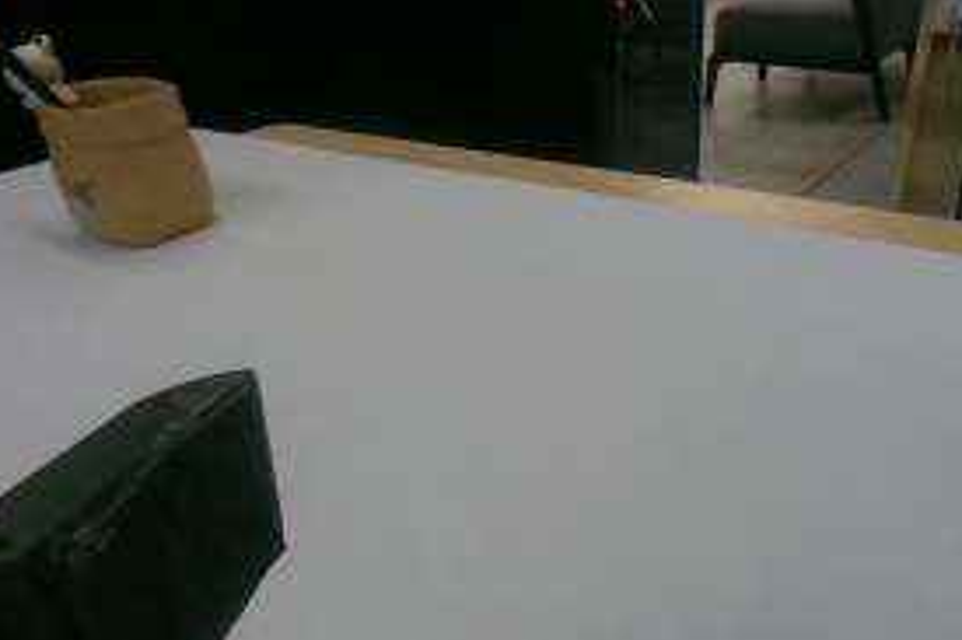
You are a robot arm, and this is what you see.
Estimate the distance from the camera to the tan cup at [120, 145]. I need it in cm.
40.2 cm
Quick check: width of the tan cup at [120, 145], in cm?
7.3 cm
